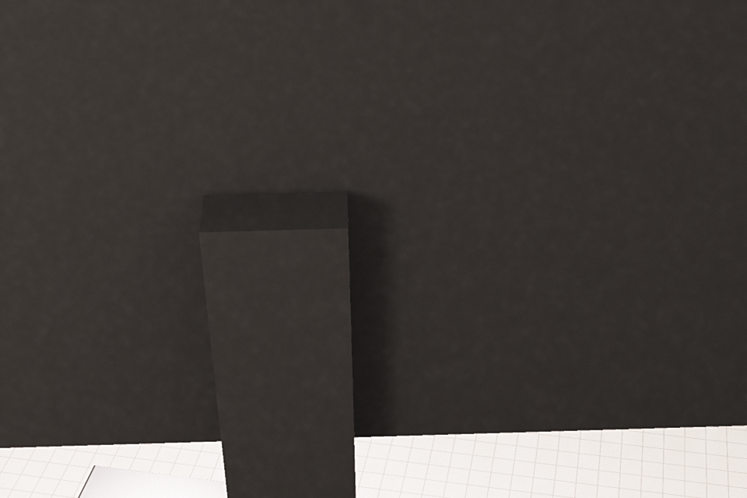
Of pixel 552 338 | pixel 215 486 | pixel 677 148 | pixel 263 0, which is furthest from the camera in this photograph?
pixel 215 486

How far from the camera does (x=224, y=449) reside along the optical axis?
1.839 feet

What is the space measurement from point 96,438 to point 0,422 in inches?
1.63

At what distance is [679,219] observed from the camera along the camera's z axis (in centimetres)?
53.3

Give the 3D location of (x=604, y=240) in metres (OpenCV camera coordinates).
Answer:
(0.092, -0.003, 0.537)

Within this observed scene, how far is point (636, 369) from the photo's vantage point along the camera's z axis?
0.577 meters

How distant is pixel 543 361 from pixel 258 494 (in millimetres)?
134

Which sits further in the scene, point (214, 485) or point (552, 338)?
point (214, 485)

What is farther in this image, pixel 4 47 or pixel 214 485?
pixel 214 485

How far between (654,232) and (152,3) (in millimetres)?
214

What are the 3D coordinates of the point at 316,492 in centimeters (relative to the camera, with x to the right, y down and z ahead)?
(-2.4, 10.4, 57.7)

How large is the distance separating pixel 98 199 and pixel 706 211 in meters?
0.237

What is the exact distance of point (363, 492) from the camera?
6.113ft

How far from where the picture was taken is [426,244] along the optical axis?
53.6 centimetres

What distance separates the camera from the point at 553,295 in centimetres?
55.3

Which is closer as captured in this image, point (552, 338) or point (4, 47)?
point (4, 47)

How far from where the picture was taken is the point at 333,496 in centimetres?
57.9

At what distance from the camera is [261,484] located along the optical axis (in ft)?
1.880

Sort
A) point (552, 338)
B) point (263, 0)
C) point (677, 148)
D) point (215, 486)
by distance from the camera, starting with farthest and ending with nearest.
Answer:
point (215, 486), point (552, 338), point (677, 148), point (263, 0)

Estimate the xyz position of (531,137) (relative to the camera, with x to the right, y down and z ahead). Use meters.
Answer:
(0.060, -0.042, 0.509)

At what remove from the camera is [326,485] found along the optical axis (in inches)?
22.62

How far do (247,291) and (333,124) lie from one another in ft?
0.235

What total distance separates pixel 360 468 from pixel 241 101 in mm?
1451
